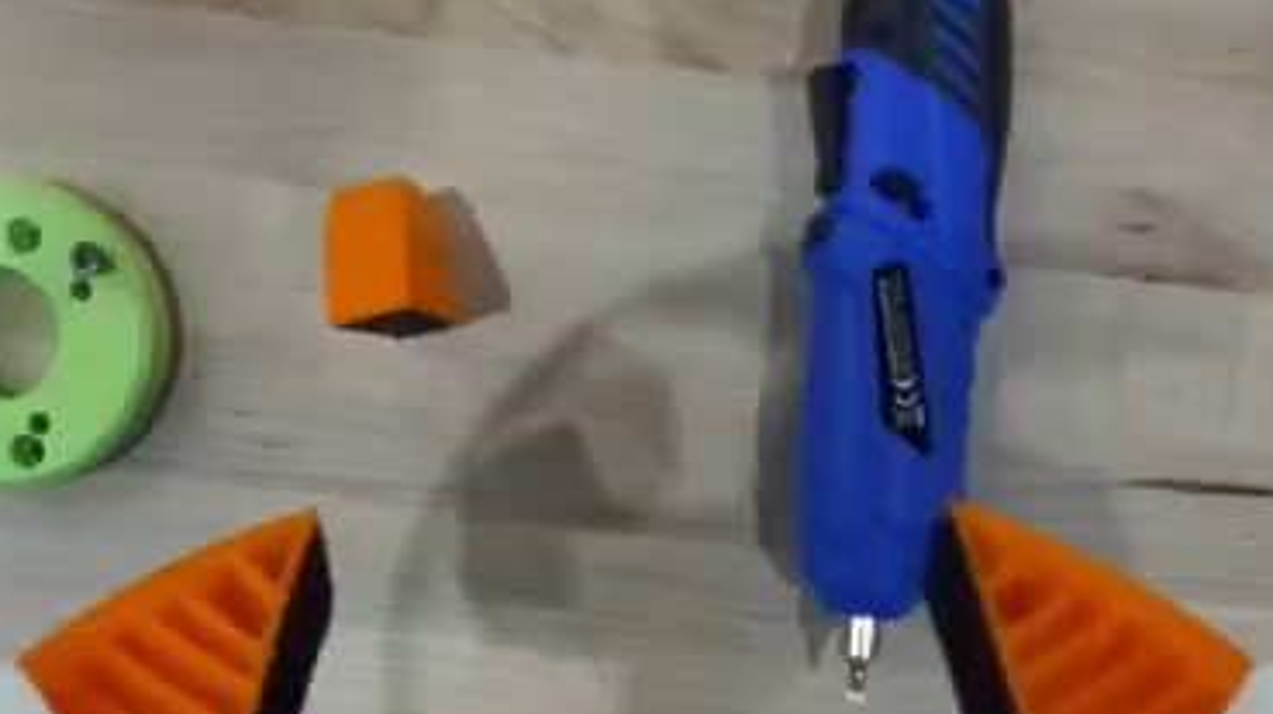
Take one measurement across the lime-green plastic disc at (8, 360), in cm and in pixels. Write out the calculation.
Physical size ≈ 8.5 cm
Opposite edges: (8, 181), (8, 484)
Size in pixels = 484 - 181 = 303 px
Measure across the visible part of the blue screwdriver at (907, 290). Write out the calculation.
Physical size ≈ 5.1 cm
Opposite edges: (807, 288), (997, 293)
Size in pixels = √((997 - 807)² + (293 - 288)²) = 190 px
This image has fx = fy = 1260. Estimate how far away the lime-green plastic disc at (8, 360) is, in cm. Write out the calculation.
Depth = focal length · physical size / size in pixels = 1260 · 8.5 / 303 = 35.3 cm
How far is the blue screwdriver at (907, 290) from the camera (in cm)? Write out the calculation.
Depth = focal length · physical size / size in pixels = 1260 · 5.1 / 190 = 33.8 cm
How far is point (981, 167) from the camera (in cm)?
33.3
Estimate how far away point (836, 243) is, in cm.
33.4
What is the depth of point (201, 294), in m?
0.37
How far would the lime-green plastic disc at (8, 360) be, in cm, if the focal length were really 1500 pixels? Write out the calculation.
Depth = focal length · physical size / size in pixels = 1500 · 8.5 / 303 = 42.1 cm
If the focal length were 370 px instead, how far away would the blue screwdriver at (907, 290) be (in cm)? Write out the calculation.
Depth = focal length · physical size / size in pixels = 370 · 5.1 / 190 = 9.9 cm
